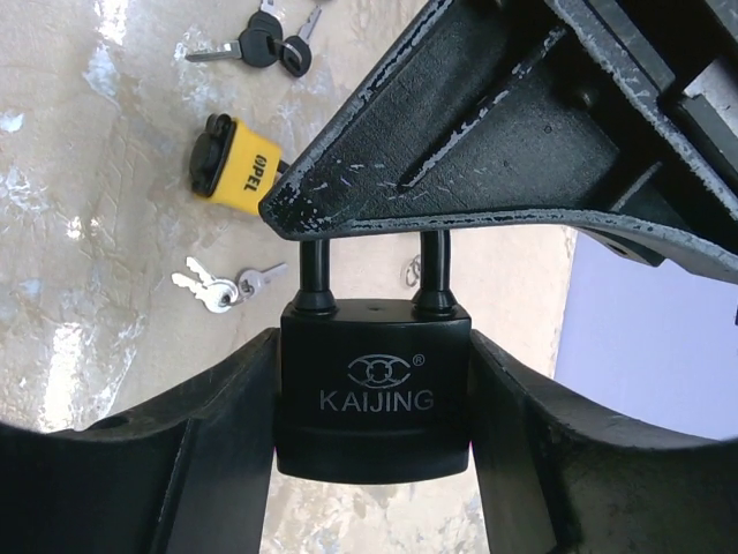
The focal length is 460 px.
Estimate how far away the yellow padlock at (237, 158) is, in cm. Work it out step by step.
Actual size ≈ 4.5 cm
Edge pixels: (215, 202), (252, 132)
Size in the image = √((252 − 215)² + (202 − 132)²) = 79 px
Depth = focal length × actual size / size in the image = 460 × 4.5 / 79 = 26.2 cm
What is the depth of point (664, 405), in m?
0.519
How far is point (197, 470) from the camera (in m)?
0.075
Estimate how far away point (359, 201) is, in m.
0.113
